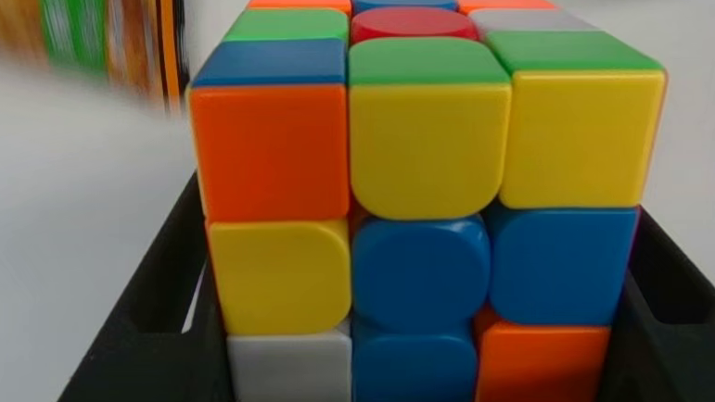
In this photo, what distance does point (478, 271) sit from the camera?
8.3 centimetres

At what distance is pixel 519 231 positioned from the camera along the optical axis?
0.08 metres

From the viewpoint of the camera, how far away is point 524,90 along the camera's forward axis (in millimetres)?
72

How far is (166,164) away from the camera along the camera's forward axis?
0.23 metres

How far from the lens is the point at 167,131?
228mm

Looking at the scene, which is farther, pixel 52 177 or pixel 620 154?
pixel 52 177

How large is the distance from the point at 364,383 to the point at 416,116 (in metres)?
0.04

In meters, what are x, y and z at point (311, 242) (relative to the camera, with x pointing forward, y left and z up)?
(0.081, 0.006, -0.005)

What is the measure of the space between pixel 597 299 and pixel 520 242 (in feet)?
0.05

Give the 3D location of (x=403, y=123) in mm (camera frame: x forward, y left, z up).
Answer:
(72, -6, 9)

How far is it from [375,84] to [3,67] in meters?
0.21

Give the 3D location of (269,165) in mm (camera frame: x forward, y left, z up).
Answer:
(75, 11, 5)

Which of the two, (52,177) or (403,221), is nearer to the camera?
(403,221)

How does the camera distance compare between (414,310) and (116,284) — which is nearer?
(414,310)

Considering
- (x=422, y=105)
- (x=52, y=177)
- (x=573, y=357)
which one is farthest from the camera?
(x=52, y=177)

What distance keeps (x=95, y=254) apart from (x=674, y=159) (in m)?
0.23

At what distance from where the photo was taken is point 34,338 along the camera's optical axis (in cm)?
24.0

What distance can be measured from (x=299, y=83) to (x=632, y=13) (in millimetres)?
198

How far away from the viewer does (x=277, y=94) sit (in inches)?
2.73

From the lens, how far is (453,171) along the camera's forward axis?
0.249 ft

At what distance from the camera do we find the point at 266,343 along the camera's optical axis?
0.09 m

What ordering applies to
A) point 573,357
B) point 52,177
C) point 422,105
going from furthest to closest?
point 52,177, point 573,357, point 422,105
